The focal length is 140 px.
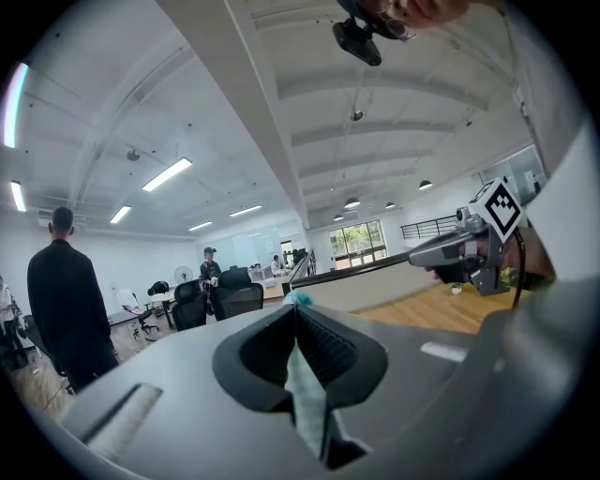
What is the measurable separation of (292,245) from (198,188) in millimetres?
3975

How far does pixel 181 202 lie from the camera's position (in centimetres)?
414.0

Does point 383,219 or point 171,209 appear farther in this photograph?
point 383,219

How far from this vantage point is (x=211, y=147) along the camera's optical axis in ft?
8.29

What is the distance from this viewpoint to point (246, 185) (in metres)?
4.55

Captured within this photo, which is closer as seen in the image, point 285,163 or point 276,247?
point 285,163

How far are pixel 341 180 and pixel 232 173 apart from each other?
13.734 ft

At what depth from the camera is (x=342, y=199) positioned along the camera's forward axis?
21.741 feet

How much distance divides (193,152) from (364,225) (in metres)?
6.94

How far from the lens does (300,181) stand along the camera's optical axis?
16.488 ft

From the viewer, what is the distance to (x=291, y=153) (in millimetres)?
3504

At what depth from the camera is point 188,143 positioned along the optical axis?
2.15 m

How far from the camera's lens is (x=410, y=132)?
3.02 m

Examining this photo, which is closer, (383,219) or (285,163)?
(285,163)

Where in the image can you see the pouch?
[305, 395]

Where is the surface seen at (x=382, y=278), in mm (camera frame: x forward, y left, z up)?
(826, -568, -262)

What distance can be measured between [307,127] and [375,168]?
11.718 feet

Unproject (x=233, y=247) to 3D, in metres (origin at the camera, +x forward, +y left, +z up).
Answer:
(5.762, 2.678, -0.379)
